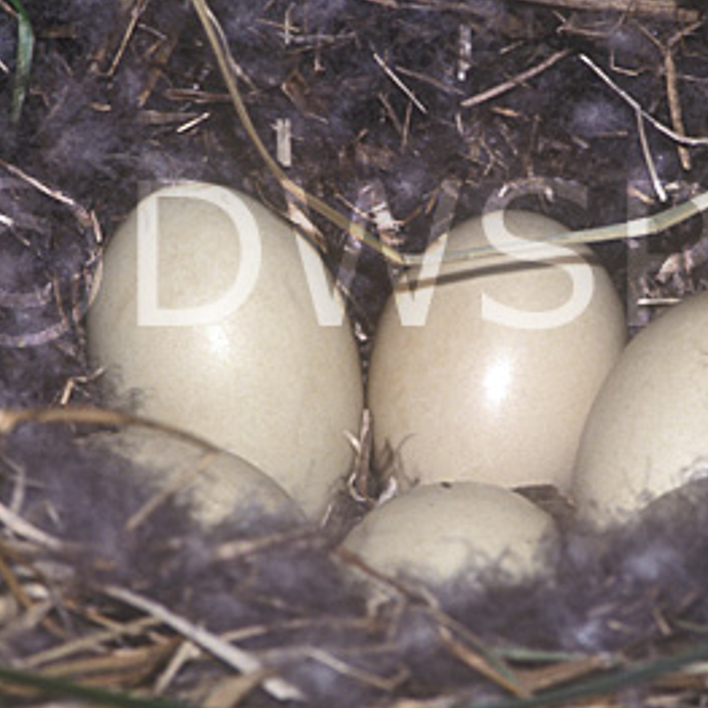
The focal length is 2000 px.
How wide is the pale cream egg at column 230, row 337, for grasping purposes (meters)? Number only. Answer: 0.038
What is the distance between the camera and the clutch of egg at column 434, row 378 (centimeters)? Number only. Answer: 32.4
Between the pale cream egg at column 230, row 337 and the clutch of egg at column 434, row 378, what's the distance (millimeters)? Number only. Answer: 35
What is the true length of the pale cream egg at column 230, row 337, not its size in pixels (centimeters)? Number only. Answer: 5.4
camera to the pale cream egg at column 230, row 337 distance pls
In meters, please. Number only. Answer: 0.313
